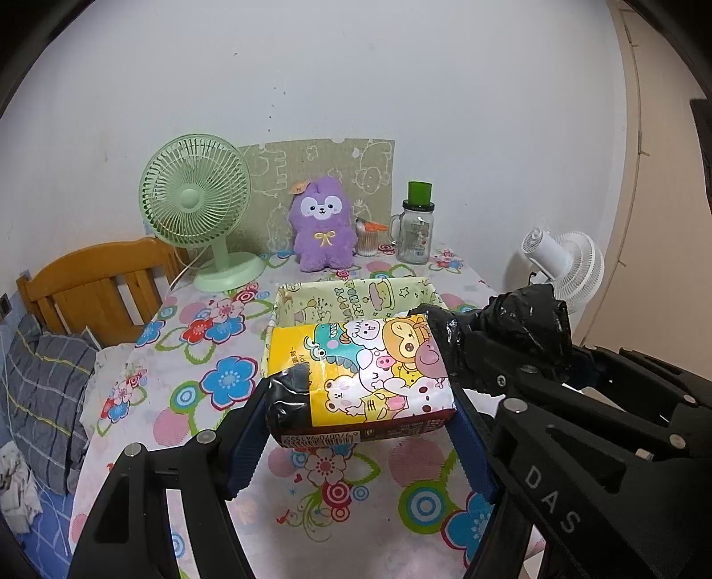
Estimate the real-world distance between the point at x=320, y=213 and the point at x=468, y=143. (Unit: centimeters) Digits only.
45.6
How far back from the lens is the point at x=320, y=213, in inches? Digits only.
22.1
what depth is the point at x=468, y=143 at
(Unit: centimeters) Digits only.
60.3
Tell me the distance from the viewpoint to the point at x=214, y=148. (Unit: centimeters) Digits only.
35.1
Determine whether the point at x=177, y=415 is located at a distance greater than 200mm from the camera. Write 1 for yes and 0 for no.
1
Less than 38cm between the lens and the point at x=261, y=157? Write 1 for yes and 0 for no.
0
